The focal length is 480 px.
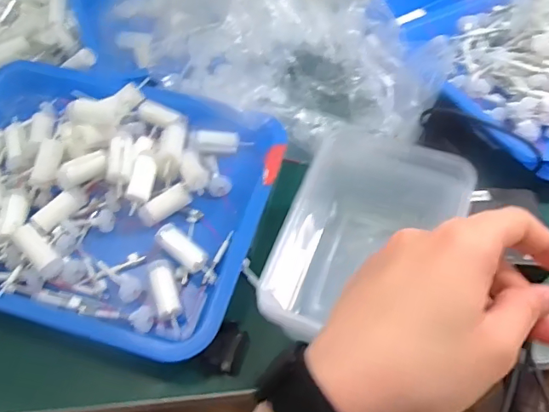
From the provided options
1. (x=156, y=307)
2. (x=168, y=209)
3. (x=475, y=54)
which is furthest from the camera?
(x=475, y=54)

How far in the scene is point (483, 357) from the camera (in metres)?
0.177

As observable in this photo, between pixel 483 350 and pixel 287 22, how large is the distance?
0.441m

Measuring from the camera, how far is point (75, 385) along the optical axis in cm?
55.1

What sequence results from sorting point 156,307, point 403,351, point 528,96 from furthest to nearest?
point 528,96, point 156,307, point 403,351

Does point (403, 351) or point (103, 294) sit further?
point (103, 294)

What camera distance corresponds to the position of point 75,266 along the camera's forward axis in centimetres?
40.0

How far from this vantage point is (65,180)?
418mm

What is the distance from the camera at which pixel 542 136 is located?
0.477m

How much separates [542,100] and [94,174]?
0.425 metres

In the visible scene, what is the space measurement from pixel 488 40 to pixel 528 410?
0.733m

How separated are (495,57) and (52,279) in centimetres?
48.3

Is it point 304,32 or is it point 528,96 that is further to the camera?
point 304,32

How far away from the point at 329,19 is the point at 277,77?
103 mm

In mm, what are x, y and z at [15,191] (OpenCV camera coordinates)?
(-243, -13, 424)

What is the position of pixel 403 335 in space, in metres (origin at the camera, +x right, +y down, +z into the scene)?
(0.046, 0.047, 0.175)

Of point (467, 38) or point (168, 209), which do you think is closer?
point (168, 209)

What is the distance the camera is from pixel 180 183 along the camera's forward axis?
43.7cm

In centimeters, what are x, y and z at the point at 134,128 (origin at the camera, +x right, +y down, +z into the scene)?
(-14.4, -7.9, 47.6)

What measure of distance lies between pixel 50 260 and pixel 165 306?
106mm

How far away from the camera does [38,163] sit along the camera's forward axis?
16.95 inches

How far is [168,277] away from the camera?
0.394m

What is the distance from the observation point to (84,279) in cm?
40.1
